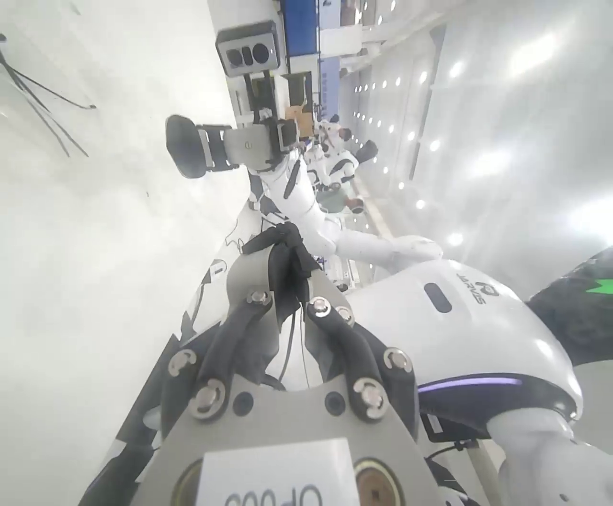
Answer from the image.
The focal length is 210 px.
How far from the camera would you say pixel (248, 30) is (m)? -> Roughly 0.225 metres from the viewpoint.
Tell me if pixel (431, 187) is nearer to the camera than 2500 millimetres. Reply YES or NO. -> NO
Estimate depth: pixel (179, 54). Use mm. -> Looks like 428 millimetres.
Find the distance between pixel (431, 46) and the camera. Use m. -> Around 4.526 metres.
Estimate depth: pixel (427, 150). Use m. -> Roughly 4.988 metres from the viewpoint.
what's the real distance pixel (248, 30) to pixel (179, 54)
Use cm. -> Roughly 31.8 centimetres.
